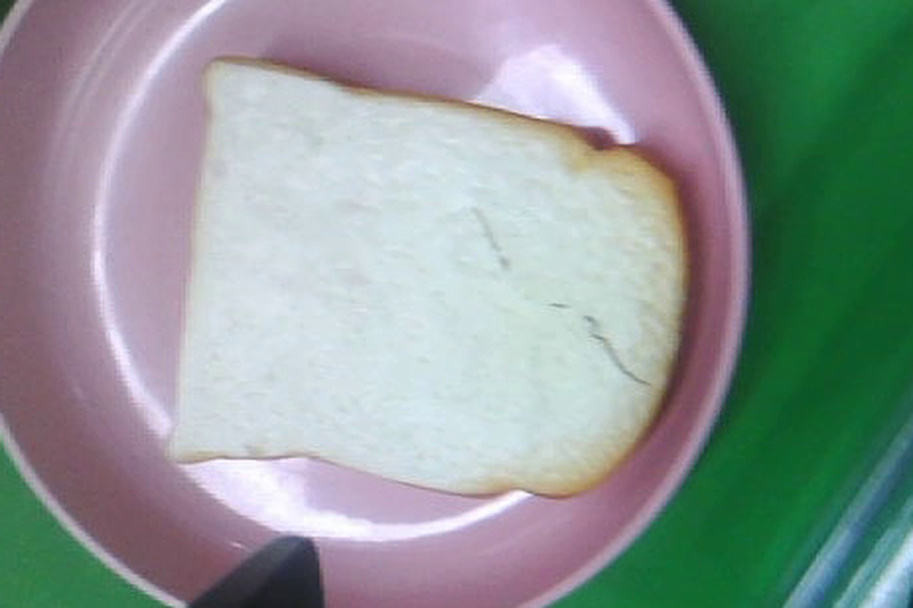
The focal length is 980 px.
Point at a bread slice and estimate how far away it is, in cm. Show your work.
Location: (438, 285)
Endpoints: (195, 258), (681, 314)
Span in pixels = √((681 - 195)² + (314 - 258)²) = 489 px
Real span ≈ 12.6 cm
Depth = focal length × real span / span in pixels = 980 × 12.6 / 489 = 25.3 cm
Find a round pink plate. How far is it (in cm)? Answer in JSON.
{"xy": [513, 8], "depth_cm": 25.1}
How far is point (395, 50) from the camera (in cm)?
25.7
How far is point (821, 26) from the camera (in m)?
0.25
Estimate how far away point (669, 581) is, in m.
0.28
